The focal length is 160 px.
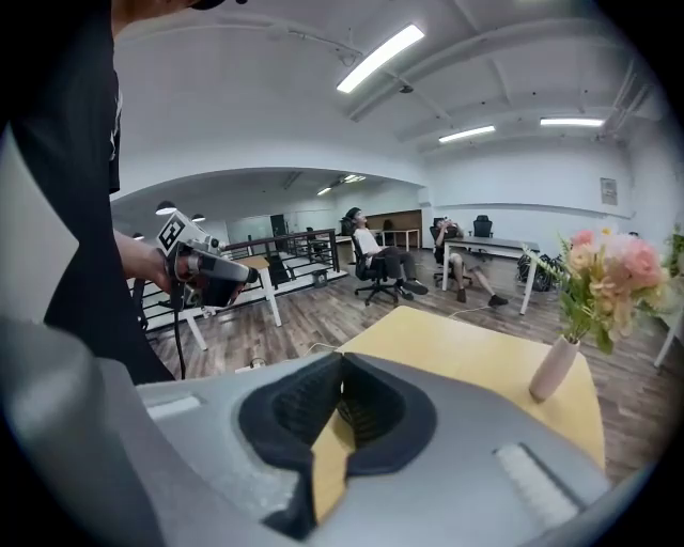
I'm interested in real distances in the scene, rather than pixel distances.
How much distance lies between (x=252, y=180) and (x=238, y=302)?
4.447 m

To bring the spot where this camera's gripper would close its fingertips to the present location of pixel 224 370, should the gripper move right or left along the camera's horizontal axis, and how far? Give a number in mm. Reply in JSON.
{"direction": "left", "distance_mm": 1062}

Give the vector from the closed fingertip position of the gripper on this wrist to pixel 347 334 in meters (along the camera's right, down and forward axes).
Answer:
(0.058, 0.593, 1.481)

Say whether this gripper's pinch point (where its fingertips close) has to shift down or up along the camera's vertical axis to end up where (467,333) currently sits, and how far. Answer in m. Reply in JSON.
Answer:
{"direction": "down", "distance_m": 0.125}

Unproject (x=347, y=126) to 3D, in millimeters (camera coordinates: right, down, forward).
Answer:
(108, -3182, 2809)

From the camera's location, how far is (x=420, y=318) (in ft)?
1.617

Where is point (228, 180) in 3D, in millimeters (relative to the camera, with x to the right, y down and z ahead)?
(-3748, -3014, 4182)

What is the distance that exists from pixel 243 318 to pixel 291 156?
107.87 inches

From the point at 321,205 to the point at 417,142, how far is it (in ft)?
12.737

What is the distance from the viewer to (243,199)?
15.077 feet

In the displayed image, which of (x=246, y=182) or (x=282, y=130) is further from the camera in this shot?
(x=246, y=182)

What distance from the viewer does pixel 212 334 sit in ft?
5.327

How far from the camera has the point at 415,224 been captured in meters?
5.327

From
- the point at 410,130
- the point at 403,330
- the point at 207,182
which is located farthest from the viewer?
the point at 207,182

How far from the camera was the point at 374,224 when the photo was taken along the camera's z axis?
6.449m

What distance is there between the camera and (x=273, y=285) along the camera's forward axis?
9.151 feet

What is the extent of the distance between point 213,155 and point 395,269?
314.2 cm

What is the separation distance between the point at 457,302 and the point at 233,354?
2.727 m

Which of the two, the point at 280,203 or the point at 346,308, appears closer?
the point at 346,308

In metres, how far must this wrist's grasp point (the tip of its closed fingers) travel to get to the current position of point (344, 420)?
0.238

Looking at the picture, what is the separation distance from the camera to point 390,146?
138.70 inches

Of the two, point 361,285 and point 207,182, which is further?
point 207,182

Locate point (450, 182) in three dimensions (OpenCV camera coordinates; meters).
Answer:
(3.256, -2.729, 3.974)

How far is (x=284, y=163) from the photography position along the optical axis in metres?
2.349

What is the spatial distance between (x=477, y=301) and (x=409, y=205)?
173.57 inches

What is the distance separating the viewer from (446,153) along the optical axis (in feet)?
12.231

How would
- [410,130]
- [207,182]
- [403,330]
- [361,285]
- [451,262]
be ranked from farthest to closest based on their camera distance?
[207,182] → [410,130] → [361,285] → [451,262] → [403,330]
